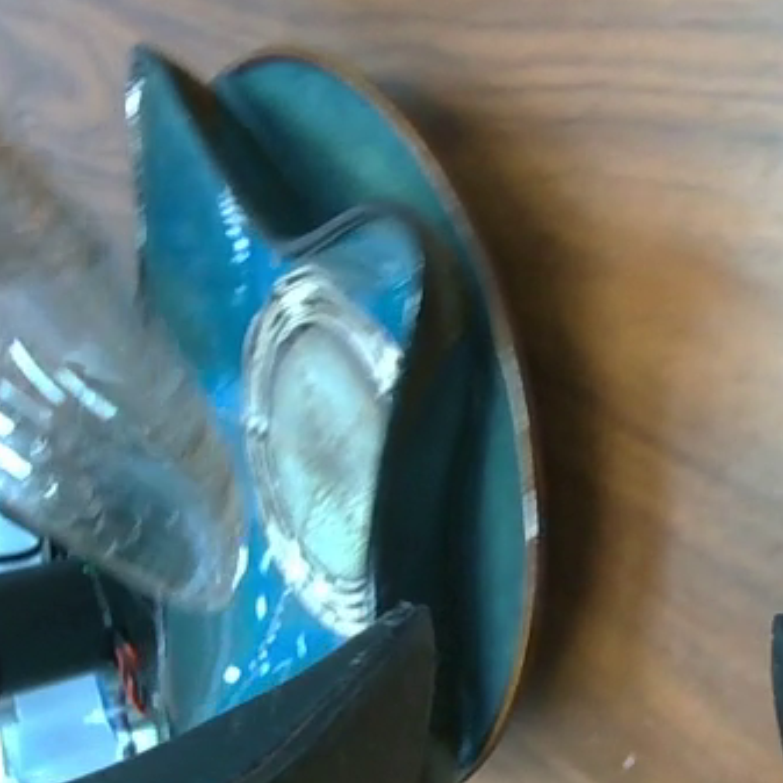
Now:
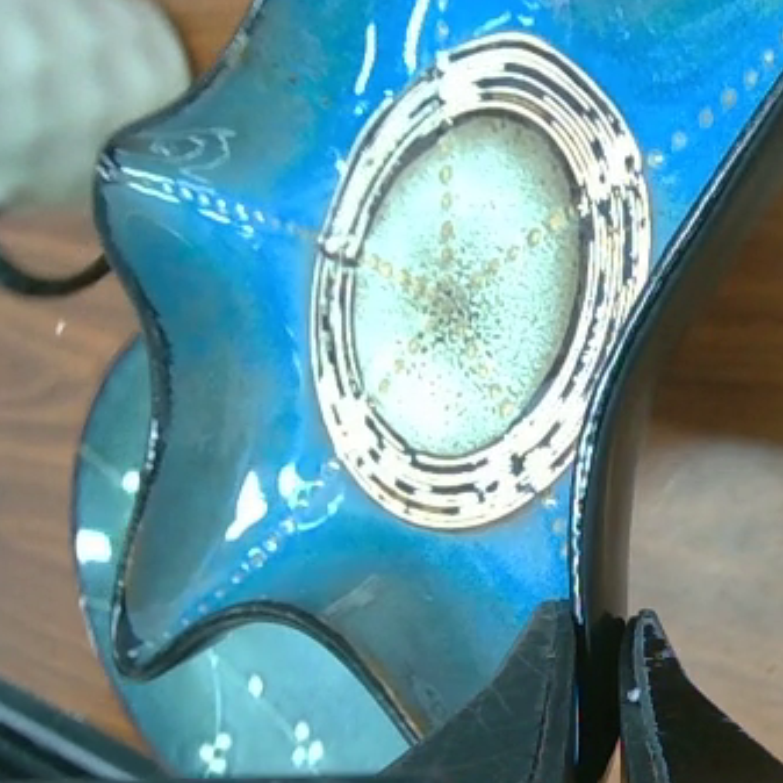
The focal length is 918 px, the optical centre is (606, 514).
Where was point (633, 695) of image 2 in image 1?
on the gripper
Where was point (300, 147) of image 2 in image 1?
out of view
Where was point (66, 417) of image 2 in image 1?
hidden
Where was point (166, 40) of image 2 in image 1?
out of view
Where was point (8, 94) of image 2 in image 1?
out of view
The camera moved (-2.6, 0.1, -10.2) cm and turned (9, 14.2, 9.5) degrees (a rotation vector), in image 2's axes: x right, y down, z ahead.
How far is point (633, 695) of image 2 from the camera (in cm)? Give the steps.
Same point in image 1: it moves with the camera, so can't triangulate
Estimated depth ≈ 10.4 cm
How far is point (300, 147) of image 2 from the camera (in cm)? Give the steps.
Same point in image 1: out of view, so can't triangulate
Estimated depth ≈ 21.4 cm
